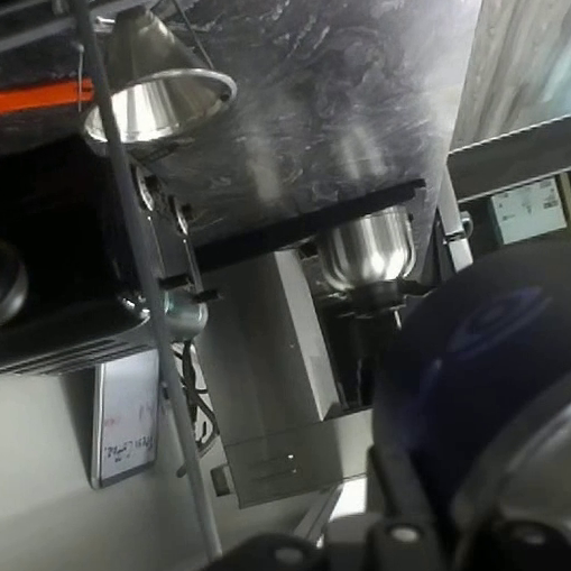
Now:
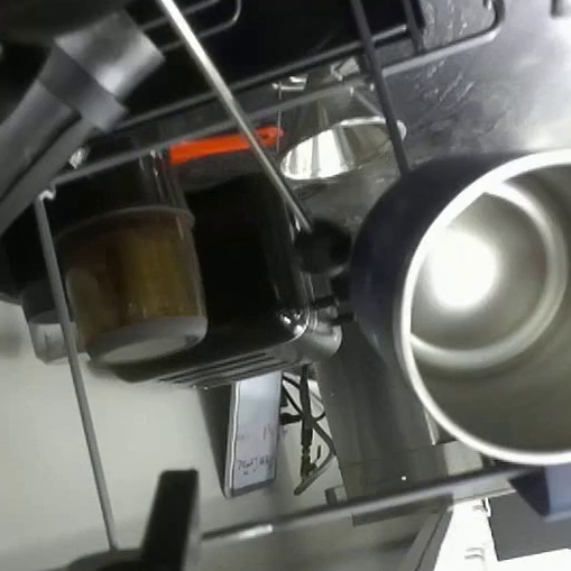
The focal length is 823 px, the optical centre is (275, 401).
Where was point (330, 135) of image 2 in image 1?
[146, 90]
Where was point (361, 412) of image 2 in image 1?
[248, 388]
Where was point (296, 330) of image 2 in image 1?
[143, 314]
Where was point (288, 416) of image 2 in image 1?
[171, 392]
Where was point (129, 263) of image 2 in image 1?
out of view
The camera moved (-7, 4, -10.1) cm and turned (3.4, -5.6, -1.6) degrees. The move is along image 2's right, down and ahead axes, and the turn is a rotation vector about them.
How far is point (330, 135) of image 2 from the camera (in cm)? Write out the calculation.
Match in image 1: (146, 90)
Lens distortion: small
Corrected for the turn = (146, 90) rotated by (-3.4, 5.6, 1.6) degrees = (237, 145)
Parallax in x = 237 - 330 = -93 px
Pixels from centre = 237 - 275 = -38 px
Depth = (focal length * move right - pixels from centre * move ahead) / parallax = (823 * (-7) - (-38) * (-10.1)) / (-93) = (-5761 - 383.8) / (-93) = -6144.8 / (-93) = 66.1 cm
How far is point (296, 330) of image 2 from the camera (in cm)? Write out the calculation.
Match in image 1: (143, 314)
Lens distortion: small
Corrected for the turn = (143, 314) rotated by (-3.4, 5.6, 1.6) degrees = (227, 361)
Parallax in x = 227 - 296 = -69 px
Pixels from centre = 227 - 275 = -48 px
Depth = (focal length * move right - pixels from centre * move ahead) / parallax = (823 * (-7) - (-48) * (-10.1)) / (-69) = (-5761 - 484.8) / (-69) = -6245.8 / (-69) = 90.5 cm
